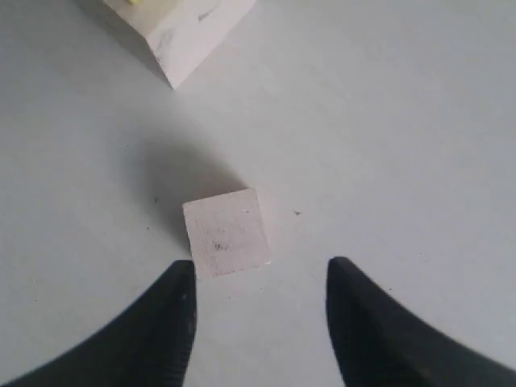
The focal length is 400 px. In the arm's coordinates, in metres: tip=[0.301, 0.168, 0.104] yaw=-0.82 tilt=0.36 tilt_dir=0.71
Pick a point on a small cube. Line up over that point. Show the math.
Small cube: at (224, 223)
Going straight down, the gripper lands at: (253, 246)
Error right in the picture ≈ -0.015 m
Error up in the picture ≈ 0.011 m
Picture right, in the arm's axes = (cos(yaw), sin(yaw)) = (cos(-0.82), sin(-0.82)) = (0.682, -0.731)
Picture up, in the arm's axes = (-sin(yaw), cos(yaw)) = (0.731, 0.682)
Move = error right · picture right + error up · picture up = -0.015 · (0.682, -0.731) + 0.011 · (0.731, 0.682) = (-0.002, 0.018) m
New position = tip + move = (0.301, 0.168) + (-0.002, 0.018) = (0.299, 0.186) m
Distance to move = √((-0.002)² + 0.018²) = 0.018 m
Lined up before moving (within 0.02 m)? 0.018 < 0.02, so yes
